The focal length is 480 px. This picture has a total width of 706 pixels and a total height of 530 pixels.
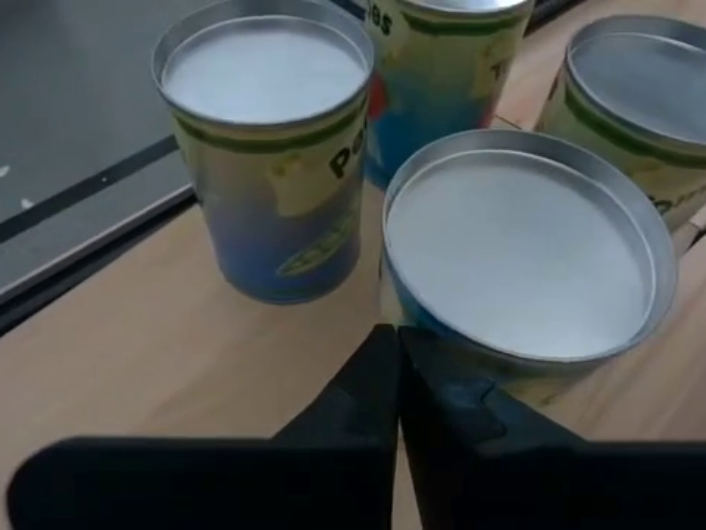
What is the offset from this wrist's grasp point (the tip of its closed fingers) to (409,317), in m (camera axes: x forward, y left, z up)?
(-0.002, -0.001, 0.008)

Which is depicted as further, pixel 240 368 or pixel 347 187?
pixel 240 368

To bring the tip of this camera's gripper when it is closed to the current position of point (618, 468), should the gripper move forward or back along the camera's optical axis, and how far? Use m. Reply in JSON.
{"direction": "back", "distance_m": 0.075}

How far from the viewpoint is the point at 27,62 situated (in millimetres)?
1798

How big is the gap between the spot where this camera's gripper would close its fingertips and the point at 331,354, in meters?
0.093

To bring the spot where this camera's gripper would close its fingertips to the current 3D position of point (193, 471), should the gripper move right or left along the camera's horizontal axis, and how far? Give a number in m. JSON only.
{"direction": "left", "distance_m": 0.023}

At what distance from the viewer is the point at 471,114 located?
20.1 centimetres

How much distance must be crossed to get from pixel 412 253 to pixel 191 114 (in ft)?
0.242

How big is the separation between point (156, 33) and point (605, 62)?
217.6 cm

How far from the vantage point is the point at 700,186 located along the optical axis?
142mm

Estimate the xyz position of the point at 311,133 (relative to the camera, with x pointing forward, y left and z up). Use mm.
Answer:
(136, 12, 37)

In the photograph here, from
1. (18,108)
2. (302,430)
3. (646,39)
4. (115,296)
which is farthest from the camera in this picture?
(18,108)

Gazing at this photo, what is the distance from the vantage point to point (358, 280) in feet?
0.715

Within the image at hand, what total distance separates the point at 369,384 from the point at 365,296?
0.458 ft

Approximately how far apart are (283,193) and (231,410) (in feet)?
0.288

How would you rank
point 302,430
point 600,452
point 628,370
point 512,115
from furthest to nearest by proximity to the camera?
point 512,115, point 628,370, point 302,430, point 600,452

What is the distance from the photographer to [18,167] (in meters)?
1.490

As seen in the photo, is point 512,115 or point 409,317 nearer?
point 409,317

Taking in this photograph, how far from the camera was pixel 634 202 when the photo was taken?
0.383ft

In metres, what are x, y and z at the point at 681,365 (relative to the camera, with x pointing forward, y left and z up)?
(0.246, -0.174, -0.053)

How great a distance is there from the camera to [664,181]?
0.462 feet

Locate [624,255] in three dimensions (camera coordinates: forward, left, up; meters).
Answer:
(0.112, -0.065, 0.002)

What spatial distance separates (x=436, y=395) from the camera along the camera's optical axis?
0.236 ft

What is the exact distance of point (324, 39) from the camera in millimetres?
157

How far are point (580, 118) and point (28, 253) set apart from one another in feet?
4.930

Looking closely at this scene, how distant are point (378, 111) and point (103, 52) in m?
2.056

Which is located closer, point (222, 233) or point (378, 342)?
point (378, 342)
